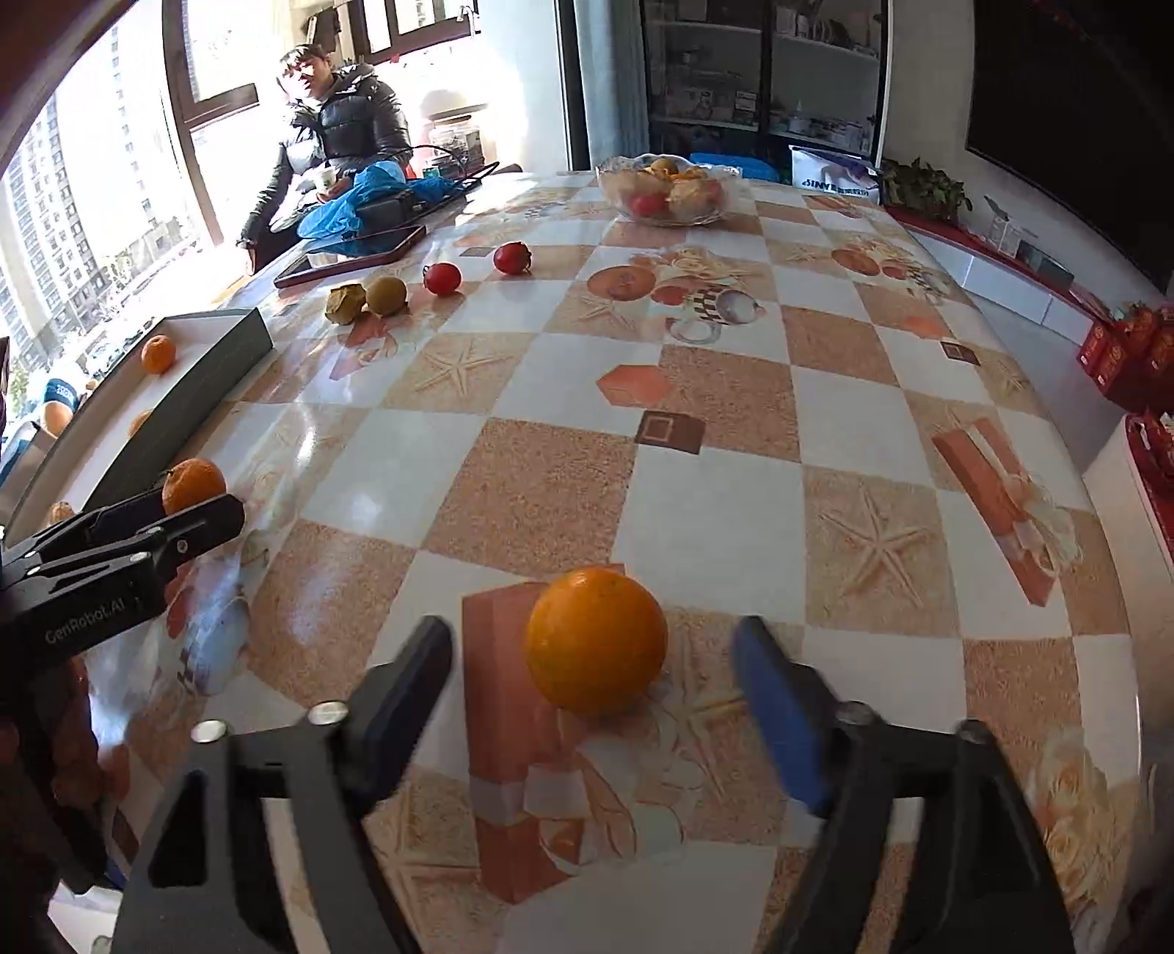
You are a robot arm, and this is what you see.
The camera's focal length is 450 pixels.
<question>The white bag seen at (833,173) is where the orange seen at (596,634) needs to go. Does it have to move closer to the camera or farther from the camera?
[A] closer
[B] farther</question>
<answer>B</answer>
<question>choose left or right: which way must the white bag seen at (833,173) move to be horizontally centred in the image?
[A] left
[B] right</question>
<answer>A</answer>
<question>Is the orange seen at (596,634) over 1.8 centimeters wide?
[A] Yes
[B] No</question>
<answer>A</answer>
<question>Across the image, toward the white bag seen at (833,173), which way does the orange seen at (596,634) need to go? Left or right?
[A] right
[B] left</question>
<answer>A</answer>
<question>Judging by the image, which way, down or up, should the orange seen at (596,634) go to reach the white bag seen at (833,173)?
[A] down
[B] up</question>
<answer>B</answer>
